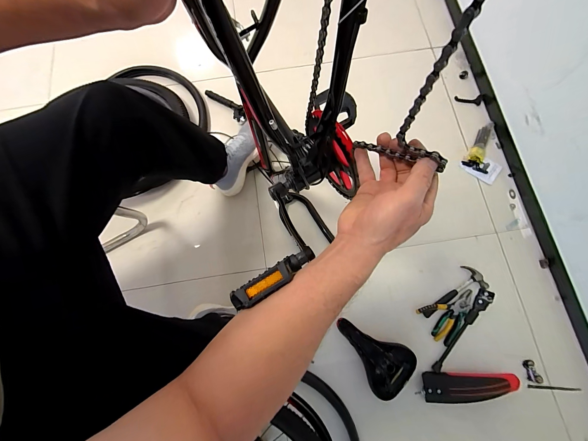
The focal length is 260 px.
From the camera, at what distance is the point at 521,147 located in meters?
0.87

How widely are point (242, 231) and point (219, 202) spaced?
137mm

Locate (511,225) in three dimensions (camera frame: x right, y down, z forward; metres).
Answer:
(0.728, 0.017, 0.869)

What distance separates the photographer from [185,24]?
961mm

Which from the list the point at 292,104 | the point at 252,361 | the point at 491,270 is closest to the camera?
the point at 252,361

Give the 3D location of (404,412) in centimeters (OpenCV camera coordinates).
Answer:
(41.1, 71.2, 96.2)

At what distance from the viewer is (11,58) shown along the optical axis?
1039 millimetres

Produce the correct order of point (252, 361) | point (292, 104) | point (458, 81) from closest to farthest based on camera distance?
point (252, 361) → point (458, 81) → point (292, 104)

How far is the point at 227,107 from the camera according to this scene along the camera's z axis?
1.05 meters

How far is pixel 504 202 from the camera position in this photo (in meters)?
0.89

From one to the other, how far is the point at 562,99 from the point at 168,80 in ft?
4.41

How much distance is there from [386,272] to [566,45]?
80.8cm

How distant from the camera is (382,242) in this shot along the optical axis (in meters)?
0.27

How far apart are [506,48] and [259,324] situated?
1.13 metres

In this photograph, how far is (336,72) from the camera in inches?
11.55

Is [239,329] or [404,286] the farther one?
[404,286]

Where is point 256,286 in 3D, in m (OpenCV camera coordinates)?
(-0.043, 0.075, 0.297)

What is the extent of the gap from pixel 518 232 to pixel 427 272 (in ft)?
1.12

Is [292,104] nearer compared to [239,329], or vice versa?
[239,329]

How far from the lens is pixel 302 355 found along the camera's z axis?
0.25 meters

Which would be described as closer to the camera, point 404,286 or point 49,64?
point 404,286

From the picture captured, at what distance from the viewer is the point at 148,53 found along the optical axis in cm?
105.4

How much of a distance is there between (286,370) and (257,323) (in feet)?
0.17
